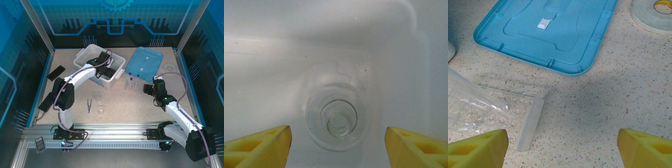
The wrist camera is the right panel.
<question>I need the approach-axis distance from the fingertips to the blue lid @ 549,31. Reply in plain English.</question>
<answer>21.9 centimeters ahead.</answer>
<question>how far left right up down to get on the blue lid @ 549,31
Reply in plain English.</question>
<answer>It needs 2.4 centimeters to the left and 4.7 centimeters up.</answer>
